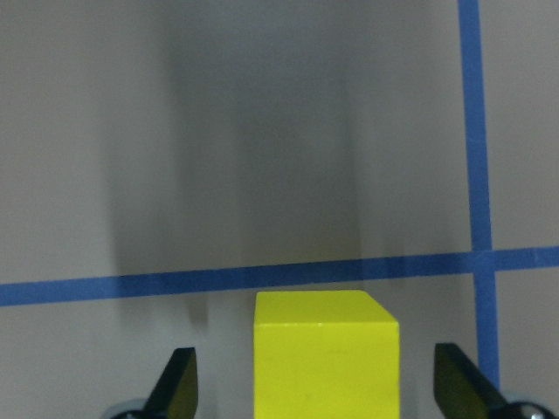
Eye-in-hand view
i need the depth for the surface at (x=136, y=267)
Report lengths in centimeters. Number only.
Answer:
18.2
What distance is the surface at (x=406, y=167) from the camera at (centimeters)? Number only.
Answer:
18.6
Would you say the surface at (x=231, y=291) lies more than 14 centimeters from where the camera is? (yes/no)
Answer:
Yes.
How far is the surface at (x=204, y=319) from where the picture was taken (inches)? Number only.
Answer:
7.2
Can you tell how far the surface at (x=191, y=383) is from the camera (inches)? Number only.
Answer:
5.5
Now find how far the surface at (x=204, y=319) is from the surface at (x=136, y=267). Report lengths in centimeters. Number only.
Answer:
3.8
